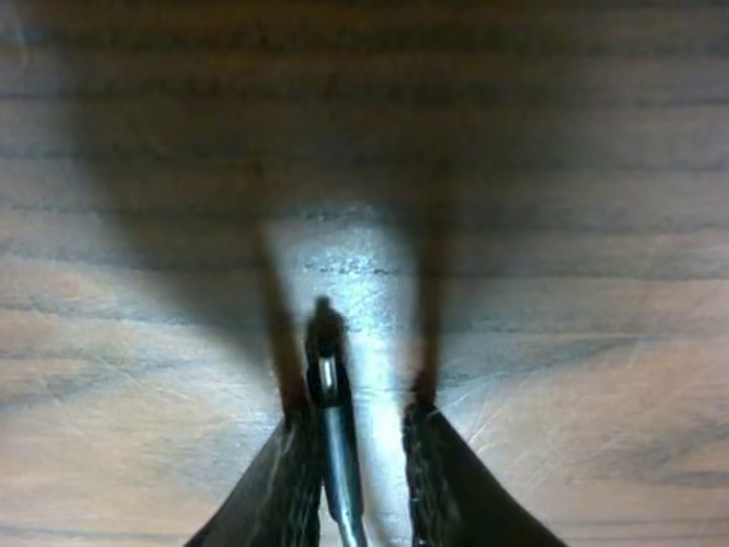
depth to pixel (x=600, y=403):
3.8 inches.
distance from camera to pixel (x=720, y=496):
5.1 inches.
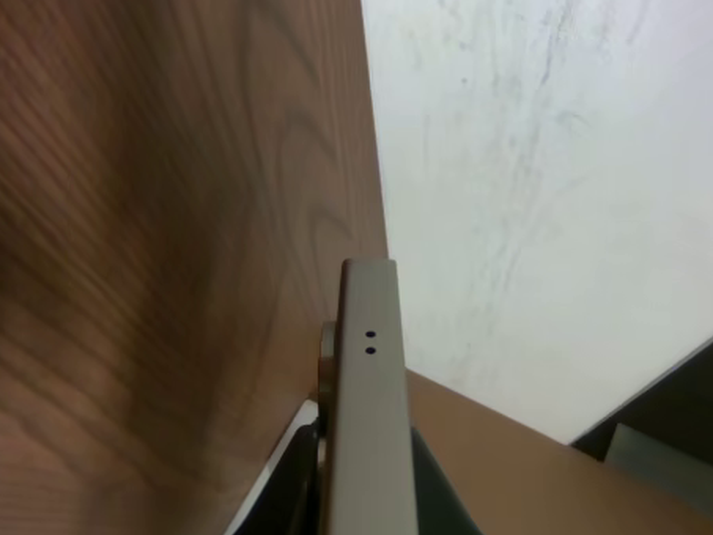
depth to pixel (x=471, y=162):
17.5 inches.
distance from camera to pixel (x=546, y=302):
22.7 inches.
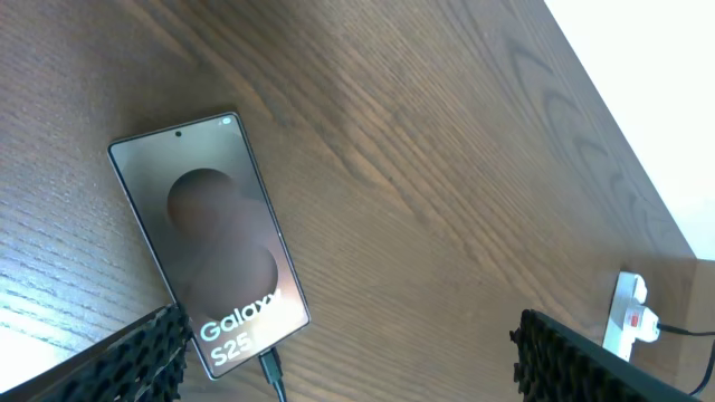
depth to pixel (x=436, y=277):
14.5 inches.
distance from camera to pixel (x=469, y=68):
15.4 inches.
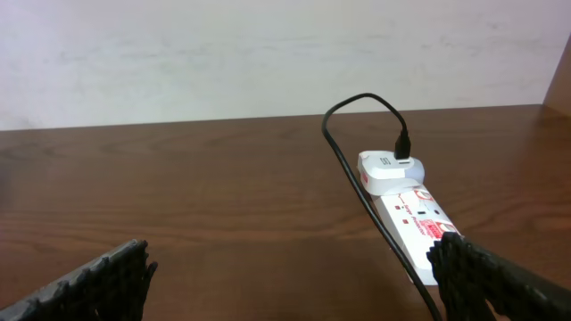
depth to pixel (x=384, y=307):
9.8 inches.
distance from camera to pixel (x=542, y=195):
14.4 inches.
